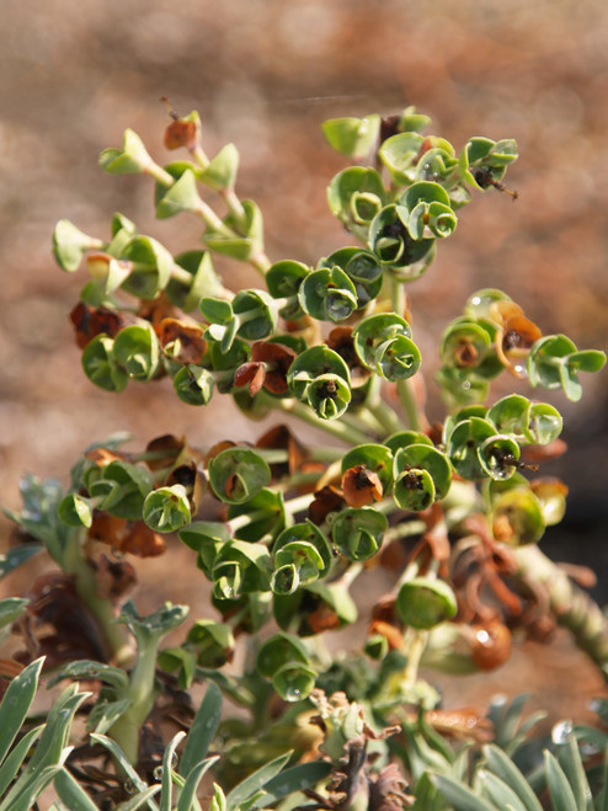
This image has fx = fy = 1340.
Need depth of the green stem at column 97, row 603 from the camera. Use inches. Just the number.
12.7
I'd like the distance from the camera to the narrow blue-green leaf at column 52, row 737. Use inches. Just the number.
10.4
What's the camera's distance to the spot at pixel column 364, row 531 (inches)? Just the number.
10.8
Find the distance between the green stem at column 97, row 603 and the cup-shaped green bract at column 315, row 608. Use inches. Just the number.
2.3
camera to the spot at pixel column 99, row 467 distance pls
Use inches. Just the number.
11.3
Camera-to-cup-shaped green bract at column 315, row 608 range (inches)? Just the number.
11.7
